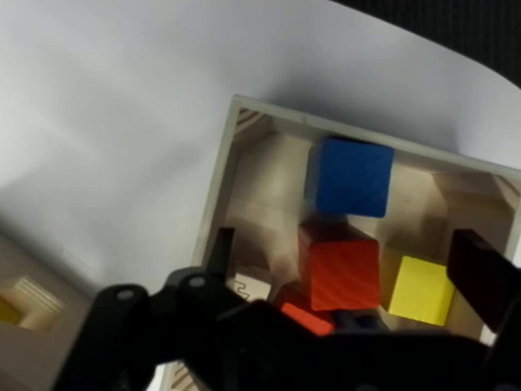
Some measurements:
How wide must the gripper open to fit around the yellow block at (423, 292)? 2.9 cm
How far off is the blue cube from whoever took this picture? 17.1 cm
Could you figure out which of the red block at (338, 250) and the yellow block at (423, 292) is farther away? the yellow block
